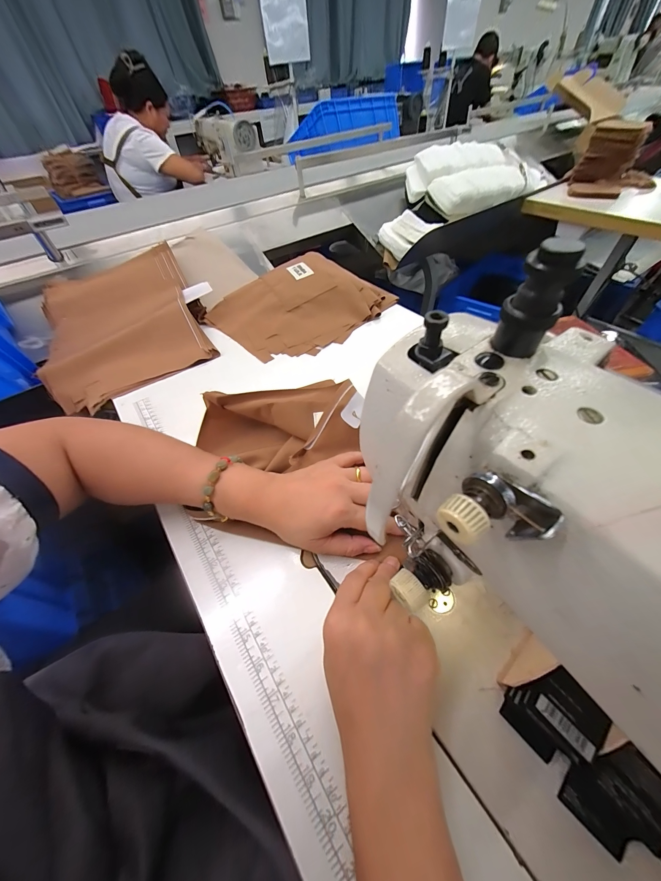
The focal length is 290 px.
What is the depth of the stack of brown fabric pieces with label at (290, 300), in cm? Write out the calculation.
Edges: (206, 321), (395, 298)
True size ≈ 37.4 cm
Size in the image = √((395 - 206)² + (321 - 298)²) = 190 px
Depth = focal length · true size / size in the image = 290 · 37.4 / 190 = 57.1 cm
